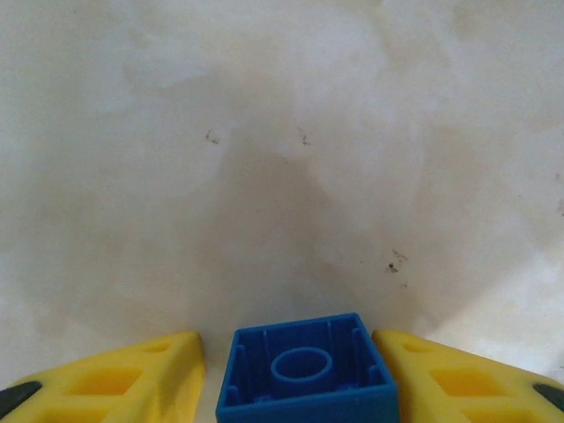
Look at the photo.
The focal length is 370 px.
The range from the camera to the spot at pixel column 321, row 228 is 9.0 cm.
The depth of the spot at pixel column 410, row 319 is 9.3 cm.
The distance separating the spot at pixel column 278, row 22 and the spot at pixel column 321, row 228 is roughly 4.9 cm.
